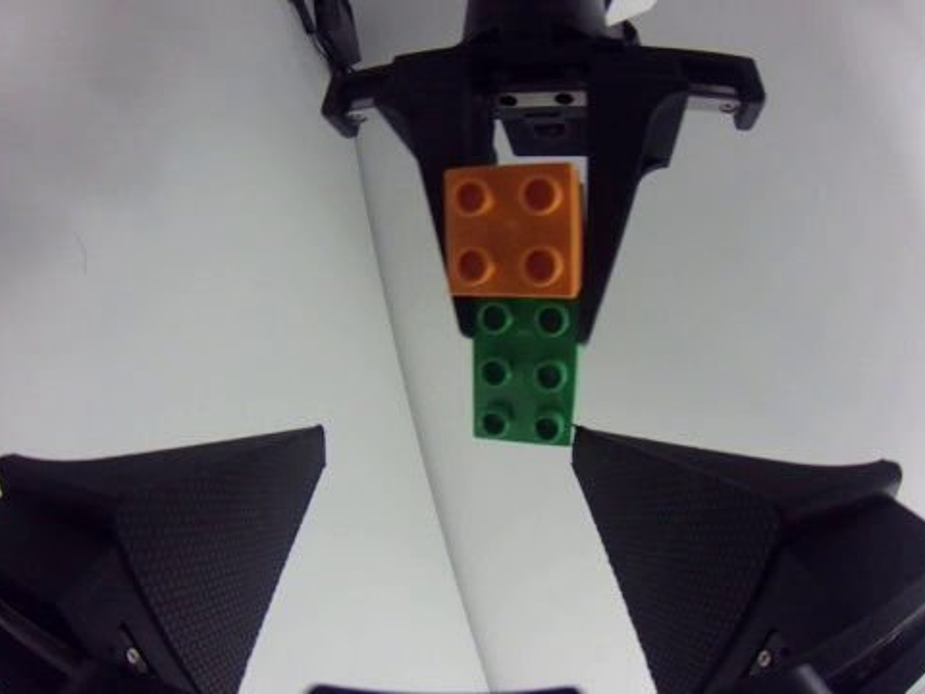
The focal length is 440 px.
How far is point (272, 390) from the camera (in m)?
0.339
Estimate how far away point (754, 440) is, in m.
0.577
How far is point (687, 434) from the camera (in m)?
0.607
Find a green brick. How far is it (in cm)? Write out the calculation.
Location: (525, 390)
Edges: (475, 369), (576, 375)
Span in pixels = √((576 - 475)² + (375 - 369)²) = 101 px
Actual span ≈ 3.0 cm
Depth = focal length × actual span / span in pixels = 440 × 3.0 / 101 = 13.1 cm
